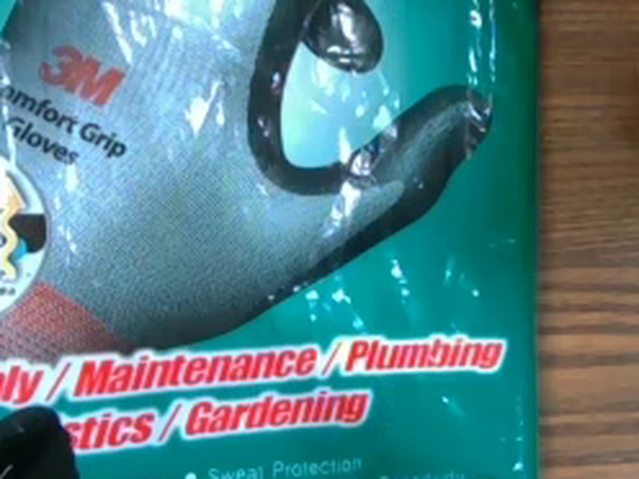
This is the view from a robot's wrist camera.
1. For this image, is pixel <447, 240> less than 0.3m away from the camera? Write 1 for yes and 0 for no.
1
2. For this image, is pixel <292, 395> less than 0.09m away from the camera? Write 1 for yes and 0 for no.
0
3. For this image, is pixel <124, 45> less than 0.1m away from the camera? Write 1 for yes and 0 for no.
0
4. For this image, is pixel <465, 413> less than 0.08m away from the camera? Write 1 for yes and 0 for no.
0
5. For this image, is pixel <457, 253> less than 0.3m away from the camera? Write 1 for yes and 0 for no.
1
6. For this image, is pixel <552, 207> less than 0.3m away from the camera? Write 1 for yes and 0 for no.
1
